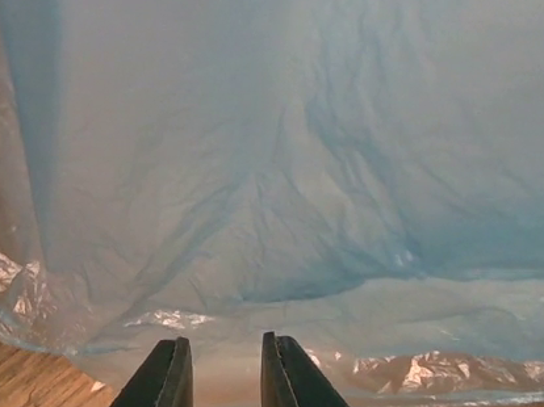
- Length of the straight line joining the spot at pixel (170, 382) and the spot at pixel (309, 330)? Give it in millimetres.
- That's roughly 183 millimetres.
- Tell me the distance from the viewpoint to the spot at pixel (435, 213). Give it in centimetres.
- Looks like 25.1 centimetres.
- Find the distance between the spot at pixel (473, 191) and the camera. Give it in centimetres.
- Maybe 25.1 centimetres.
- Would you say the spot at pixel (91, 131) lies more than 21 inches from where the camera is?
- No.
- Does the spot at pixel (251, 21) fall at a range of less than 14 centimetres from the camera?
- No.
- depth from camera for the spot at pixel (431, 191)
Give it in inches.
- Approximately 9.8 inches.
